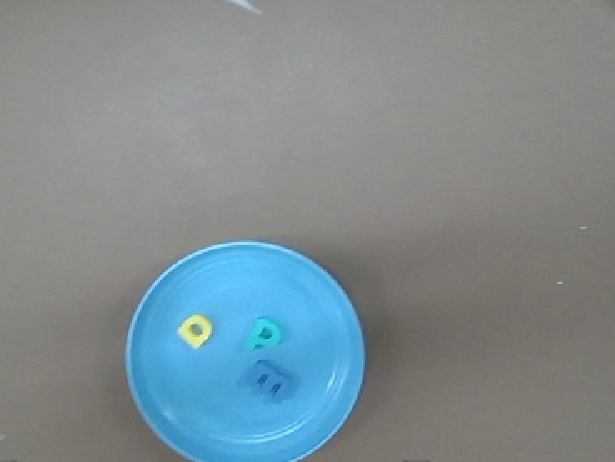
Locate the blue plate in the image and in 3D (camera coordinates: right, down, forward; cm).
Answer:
(215, 417), at (-8.0, 16.2, 55.4)

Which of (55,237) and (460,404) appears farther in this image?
(460,404)

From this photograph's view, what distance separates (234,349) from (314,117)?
20.8 centimetres

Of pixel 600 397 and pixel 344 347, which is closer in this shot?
pixel 344 347

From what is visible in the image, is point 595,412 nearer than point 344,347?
No

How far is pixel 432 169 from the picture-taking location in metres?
0.56

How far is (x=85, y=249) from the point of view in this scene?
540 mm

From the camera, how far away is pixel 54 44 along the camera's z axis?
0.52 metres

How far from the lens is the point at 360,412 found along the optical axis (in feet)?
1.89

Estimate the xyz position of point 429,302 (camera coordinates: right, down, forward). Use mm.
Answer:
(104, 62, 570)

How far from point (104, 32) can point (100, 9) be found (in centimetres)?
1.9

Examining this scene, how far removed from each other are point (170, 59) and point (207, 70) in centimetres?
3.2

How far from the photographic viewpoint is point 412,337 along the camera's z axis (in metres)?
0.57

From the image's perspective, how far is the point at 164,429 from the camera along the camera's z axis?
53.7 centimetres

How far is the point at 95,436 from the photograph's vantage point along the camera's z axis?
556 millimetres

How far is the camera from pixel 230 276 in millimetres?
544

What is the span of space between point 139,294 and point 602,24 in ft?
1.48

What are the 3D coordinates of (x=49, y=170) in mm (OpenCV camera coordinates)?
(-219, -51, 531)
